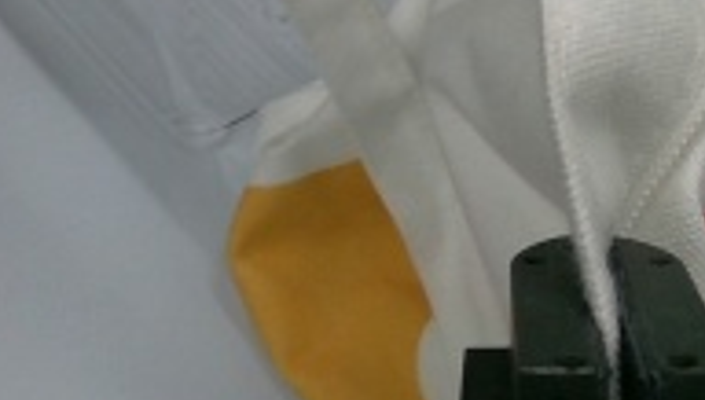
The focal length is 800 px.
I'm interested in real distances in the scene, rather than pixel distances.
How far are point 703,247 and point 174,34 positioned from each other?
239mm

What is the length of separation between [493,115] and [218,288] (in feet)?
0.396

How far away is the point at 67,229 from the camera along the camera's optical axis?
0.265 meters

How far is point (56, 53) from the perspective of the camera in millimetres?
310

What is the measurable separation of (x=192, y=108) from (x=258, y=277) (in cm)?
8.1

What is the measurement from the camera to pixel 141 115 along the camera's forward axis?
29.3 centimetres

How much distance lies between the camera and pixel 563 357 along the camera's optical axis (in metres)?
0.077

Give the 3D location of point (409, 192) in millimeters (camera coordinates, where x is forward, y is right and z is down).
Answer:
(183, 14, -2)

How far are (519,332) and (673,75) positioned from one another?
5.6cm

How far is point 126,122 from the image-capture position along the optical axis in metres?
0.291

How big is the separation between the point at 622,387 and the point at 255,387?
164 millimetres

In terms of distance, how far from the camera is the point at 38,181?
276mm

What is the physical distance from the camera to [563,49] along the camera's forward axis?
0.107m

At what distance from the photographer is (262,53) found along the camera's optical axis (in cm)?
31.1

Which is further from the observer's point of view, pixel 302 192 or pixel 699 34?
pixel 302 192

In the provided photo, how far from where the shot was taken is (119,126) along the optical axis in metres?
0.290

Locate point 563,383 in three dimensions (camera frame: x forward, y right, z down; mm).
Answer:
(75, 21, 18)

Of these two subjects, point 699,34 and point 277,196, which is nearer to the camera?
point 699,34

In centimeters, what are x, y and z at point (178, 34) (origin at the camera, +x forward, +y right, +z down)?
(31.6, -6.1, -6.0)

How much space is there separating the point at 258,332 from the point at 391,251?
0.147ft
